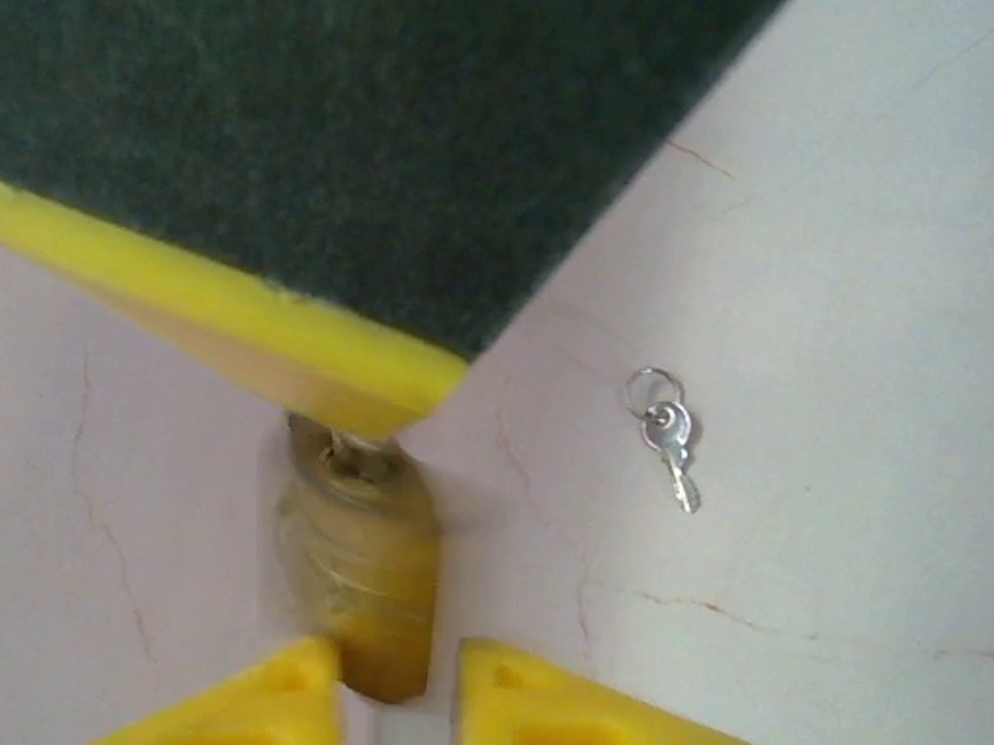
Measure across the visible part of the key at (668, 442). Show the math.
Real size: about 2.6 cm
Opposite edges: (665, 403), (674, 496)
Apparent size = sqrt((674 - 665)^2 + (496 - 403)^2) = 93 px
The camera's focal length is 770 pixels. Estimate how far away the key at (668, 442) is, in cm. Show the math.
Depth = focal length * real size / apparent size = 770 * 2.6 / 93 = 21.5 cm
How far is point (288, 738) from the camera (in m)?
0.071
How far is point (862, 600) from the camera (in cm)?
17.9
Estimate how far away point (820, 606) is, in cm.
18.3
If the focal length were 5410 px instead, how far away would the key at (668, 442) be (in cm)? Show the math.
Depth = focal length * real size / apparent size = 5410 * 2.6 / 93 = 151.2 cm
